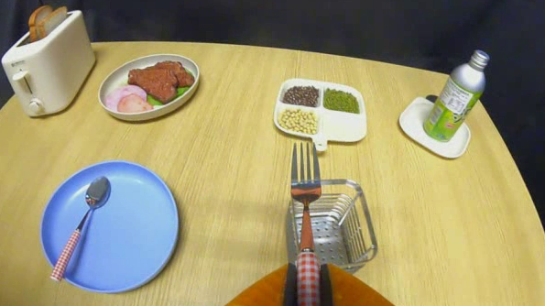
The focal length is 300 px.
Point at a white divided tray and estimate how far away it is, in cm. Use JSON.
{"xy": [340, 125], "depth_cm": 49.1}
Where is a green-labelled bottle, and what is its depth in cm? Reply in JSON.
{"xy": [462, 91], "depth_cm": 42.3}
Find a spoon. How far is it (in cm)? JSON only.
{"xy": [100, 187], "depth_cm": 33.9}
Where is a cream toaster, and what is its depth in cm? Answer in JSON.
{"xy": [63, 71], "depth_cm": 41.1}
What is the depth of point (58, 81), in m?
0.400
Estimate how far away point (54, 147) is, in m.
0.386
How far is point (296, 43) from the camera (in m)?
0.759
